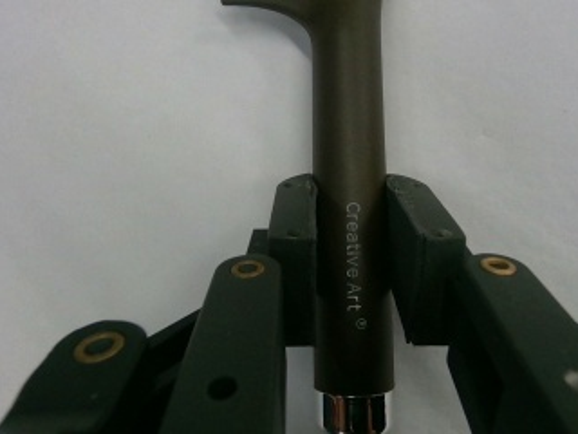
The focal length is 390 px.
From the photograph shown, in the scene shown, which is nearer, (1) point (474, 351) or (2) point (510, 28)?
(1) point (474, 351)

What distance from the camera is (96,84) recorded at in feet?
0.401

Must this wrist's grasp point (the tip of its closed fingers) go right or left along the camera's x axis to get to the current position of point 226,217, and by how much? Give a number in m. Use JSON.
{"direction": "left", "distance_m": 0.035}

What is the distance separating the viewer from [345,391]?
0.082m

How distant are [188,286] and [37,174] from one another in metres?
0.057

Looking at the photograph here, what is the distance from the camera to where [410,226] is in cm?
7.3

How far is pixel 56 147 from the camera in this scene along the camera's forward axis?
0.397 feet

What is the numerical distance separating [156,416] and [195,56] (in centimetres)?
9.7

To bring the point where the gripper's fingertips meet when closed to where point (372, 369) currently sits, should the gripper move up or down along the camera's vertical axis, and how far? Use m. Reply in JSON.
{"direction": "down", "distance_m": 0.026}

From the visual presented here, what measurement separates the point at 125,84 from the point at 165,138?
0.022 m

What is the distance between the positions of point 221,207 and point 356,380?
0.058m

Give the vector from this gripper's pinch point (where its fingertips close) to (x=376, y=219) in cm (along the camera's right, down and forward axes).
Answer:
(0.2, -0.6, -2.4)

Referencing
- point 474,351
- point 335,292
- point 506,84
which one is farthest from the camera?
point 506,84

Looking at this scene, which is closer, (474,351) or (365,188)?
(474,351)

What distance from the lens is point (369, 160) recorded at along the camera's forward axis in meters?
0.089

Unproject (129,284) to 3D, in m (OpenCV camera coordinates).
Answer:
(-0.044, 0.019, 0.112)

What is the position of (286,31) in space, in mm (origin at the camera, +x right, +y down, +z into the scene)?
(-1, -55, 117)

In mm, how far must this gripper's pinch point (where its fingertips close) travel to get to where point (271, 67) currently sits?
55

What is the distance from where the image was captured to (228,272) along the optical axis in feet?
0.230

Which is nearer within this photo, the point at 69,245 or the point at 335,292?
the point at 335,292

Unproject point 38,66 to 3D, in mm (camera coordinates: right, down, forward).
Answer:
(-76, -46, 126)

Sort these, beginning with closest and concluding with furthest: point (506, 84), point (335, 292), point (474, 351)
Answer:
point (474, 351)
point (335, 292)
point (506, 84)

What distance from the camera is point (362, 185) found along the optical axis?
0.087 m

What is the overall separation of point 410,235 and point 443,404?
5.3 centimetres

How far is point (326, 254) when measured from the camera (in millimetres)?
87

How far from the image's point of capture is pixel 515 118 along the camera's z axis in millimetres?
105
